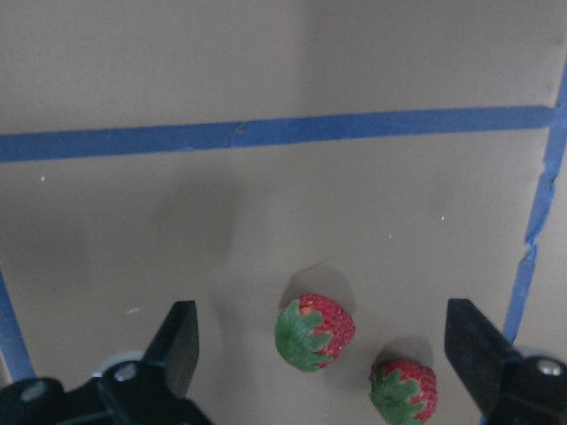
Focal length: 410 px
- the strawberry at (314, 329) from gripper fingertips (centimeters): 1
